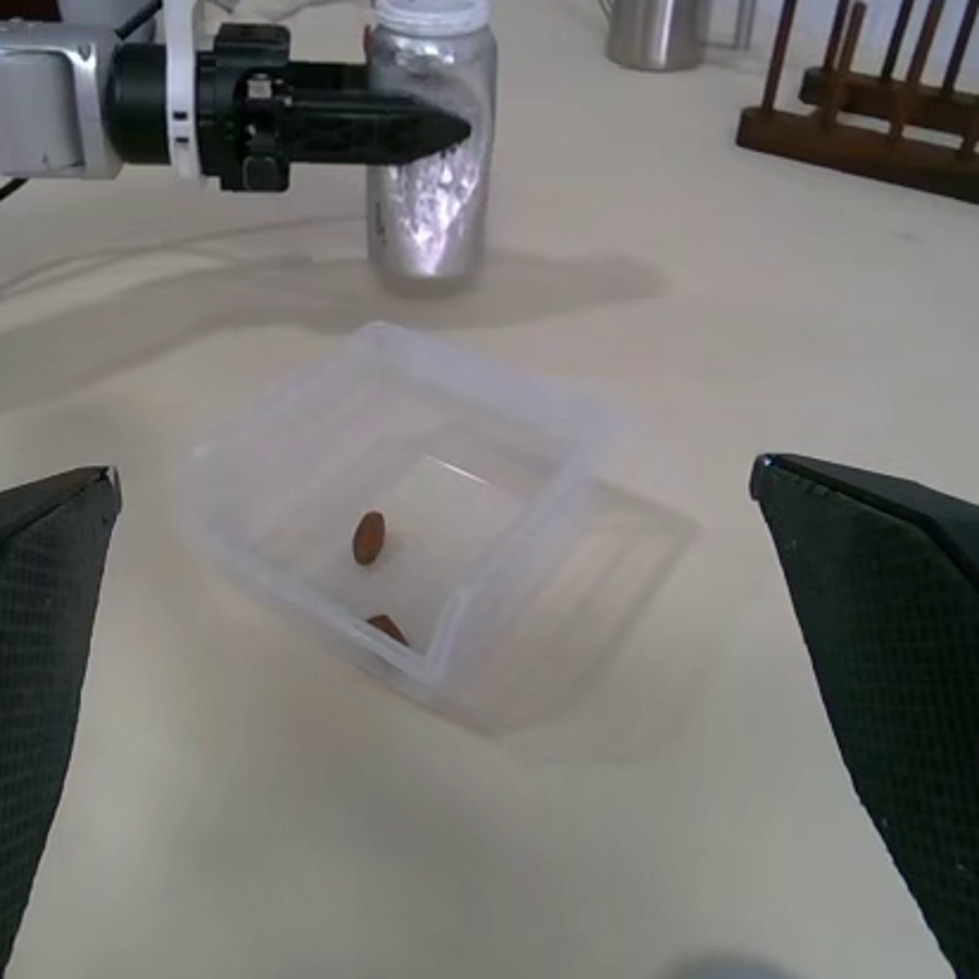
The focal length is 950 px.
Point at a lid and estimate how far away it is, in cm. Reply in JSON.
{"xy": [419, 15], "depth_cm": 36.3}
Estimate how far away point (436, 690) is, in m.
0.27
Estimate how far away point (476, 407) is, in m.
0.34
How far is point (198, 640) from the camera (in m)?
0.29
